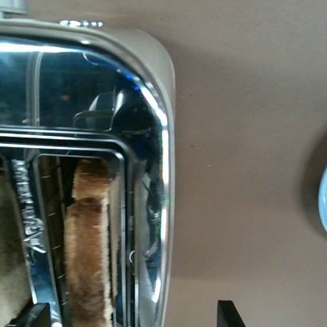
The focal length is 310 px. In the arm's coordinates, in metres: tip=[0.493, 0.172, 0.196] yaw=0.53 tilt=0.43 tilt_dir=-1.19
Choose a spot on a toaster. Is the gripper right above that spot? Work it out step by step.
Toaster: pixel (153, 94)
Where the gripper would land: (140, 276)
Error right in the image ≈ 0.010 m
Error up in the image ≈ 0.106 m
Image right, in the arm's axes = (cos(yaw), sin(yaw)) = (cos(0.53), sin(0.53)) = (0.863, 0.506)
Image up, in the arm's axes = (-sin(yaw), cos(yaw)) = (-0.506, 0.863)
Move = error right × image right + error up × image up = 0.010 × (0.863, 0.506) + 0.106 × (-0.506, 0.863) = (-0.045, 0.097) m
New position = tip + move = (0.493, 0.172) + (-0.045, 0.097) = (0.448, 0.269) m
Distance to move = √((-0.045)² + 0.097²) = 0.107 m
Lined up (within 0.02 m)? 0.107 ≥ 0.02, so no
